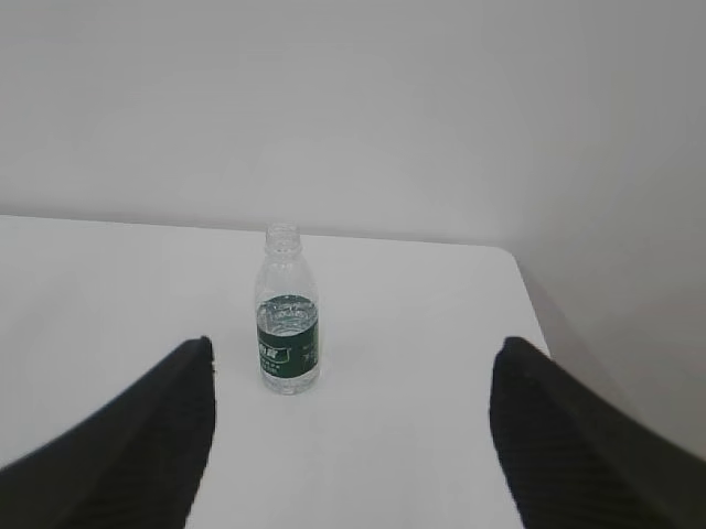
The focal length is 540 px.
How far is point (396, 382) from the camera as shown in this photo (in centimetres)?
54.8

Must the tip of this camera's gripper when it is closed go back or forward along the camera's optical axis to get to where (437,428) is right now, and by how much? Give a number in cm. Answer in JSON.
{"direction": "forward", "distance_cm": 38.2}

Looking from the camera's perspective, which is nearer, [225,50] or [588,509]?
[588,509]

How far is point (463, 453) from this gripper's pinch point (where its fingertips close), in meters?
0.41

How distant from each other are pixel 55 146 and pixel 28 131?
0.121ft

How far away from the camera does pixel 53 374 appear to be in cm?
53.5

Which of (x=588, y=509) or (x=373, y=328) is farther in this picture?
(x=373, y=328)

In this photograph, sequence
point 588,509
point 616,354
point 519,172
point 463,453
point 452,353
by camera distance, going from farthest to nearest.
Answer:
point 616,354 > point 519,172 > point 452,353 > point 463,453 > point 588,509

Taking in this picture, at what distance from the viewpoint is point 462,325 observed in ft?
2.05

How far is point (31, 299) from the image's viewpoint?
0.63 meters

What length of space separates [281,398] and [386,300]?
0.624 ft

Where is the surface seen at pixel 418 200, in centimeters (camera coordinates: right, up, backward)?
(8.8, 6.2, -75.0)

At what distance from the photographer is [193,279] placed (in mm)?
672

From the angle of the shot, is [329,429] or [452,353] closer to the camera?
[329,429]

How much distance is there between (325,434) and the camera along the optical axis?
0.49 metres

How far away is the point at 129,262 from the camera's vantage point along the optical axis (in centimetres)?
69.3

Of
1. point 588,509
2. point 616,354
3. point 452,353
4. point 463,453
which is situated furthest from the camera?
point 616,354

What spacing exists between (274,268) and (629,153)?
48.4 centimetres

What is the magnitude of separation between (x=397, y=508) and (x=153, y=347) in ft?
0.98

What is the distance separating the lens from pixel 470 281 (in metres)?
0.70

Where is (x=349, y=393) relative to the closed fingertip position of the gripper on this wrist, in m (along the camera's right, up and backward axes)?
(-0.005, -0.122, -0.412)

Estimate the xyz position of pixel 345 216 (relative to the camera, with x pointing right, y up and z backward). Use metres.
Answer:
(-0.014, 0.041, -0.774)

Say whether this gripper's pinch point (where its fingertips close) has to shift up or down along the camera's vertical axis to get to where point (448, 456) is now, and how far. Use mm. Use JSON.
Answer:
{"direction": "down", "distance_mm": 161}

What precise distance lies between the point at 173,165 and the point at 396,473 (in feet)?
1.65

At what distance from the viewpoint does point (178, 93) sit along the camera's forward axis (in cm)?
68.0

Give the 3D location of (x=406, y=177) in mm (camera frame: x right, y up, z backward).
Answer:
(69, 90, -730)

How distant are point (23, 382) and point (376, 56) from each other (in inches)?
19.90
